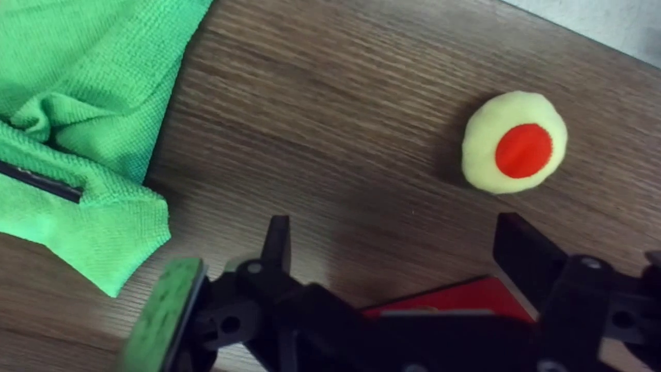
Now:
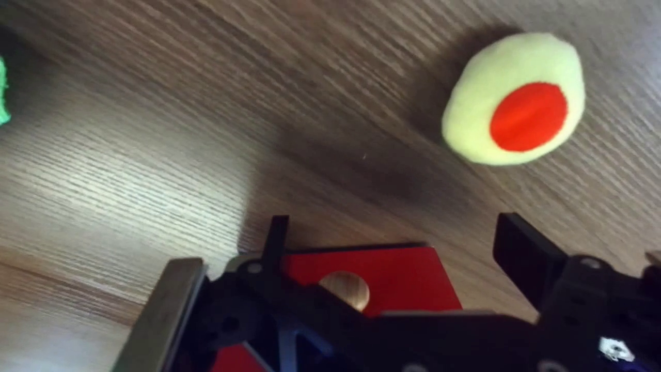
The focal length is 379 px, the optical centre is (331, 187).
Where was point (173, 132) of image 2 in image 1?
hidden
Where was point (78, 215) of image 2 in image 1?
hidden
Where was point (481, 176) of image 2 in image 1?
[516, 206]
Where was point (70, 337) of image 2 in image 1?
out of view
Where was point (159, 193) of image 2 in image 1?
hidden
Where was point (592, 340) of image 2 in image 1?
on the gripper
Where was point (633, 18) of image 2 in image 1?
[587, 59]
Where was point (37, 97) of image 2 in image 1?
[179, 223]
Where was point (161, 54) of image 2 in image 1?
[254, 174]
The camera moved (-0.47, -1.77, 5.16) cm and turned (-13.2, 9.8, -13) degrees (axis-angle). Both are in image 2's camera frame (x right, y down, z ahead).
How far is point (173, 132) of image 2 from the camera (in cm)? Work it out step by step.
Match in image 1: hidden, so can't triangulate
Depth by eye: about 17.5 cm
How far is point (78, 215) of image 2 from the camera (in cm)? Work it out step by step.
Match in image 1: hidden, so can't triangulate
Depth by eye: about 19.8 cm
